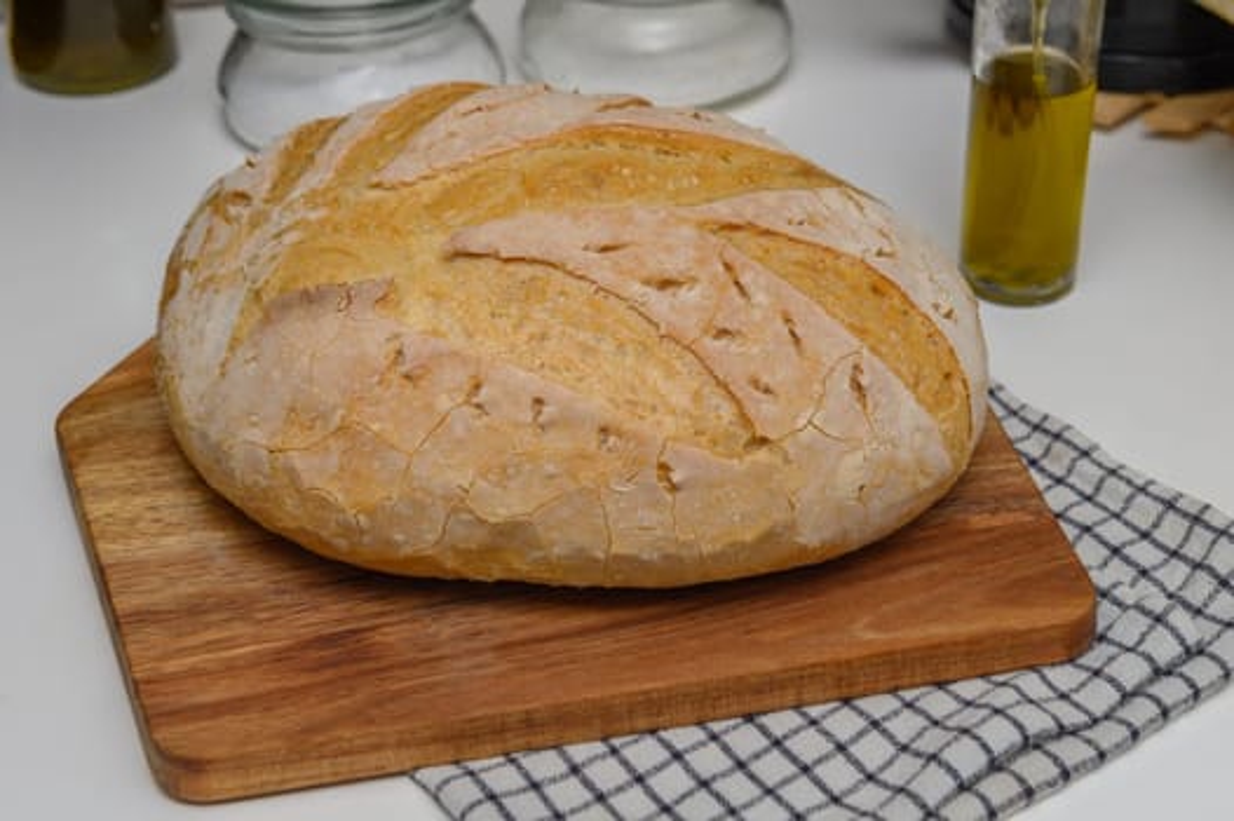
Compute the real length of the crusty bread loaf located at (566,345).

26.0cm

